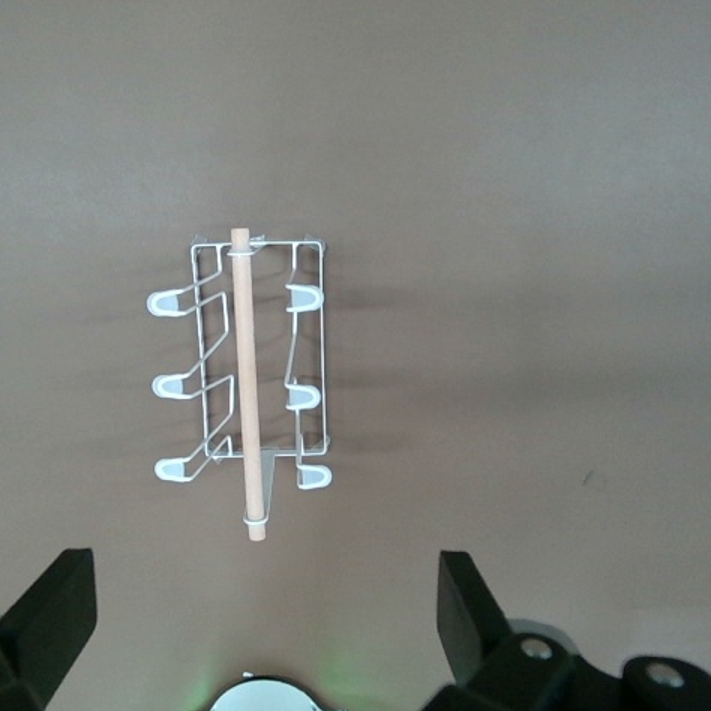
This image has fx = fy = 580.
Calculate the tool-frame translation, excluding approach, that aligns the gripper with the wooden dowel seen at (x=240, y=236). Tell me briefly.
The gripper should go 3.5 cm left and 13.3 cm up.
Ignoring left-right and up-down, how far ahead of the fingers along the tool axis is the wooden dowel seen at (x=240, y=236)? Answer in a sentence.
Moving straight along its axis, the tool tip reaches the level of the wooden dowel seen at (x=240, y=236) after 26.7 cm.
